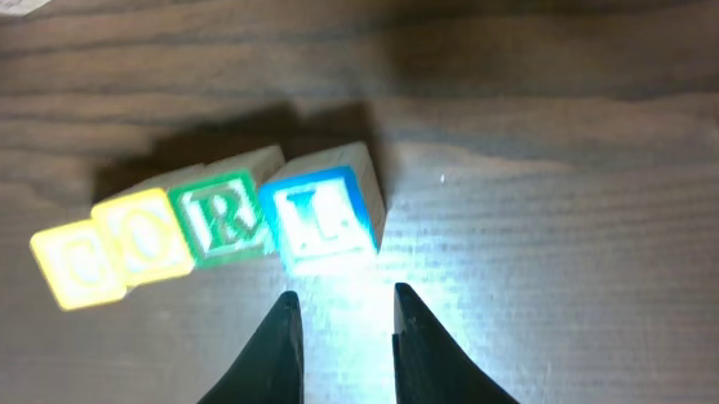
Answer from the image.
Q: Dragging the yellow block at (136, 217) to the right in the image: toward the centre or away from the centre?
A: Toward the centre
Q: If the image is turned a quarter turn counterclockwise, does the yellow block at (136, 217) end up lower or higher than the cube at (322, 203)?
A: Lower
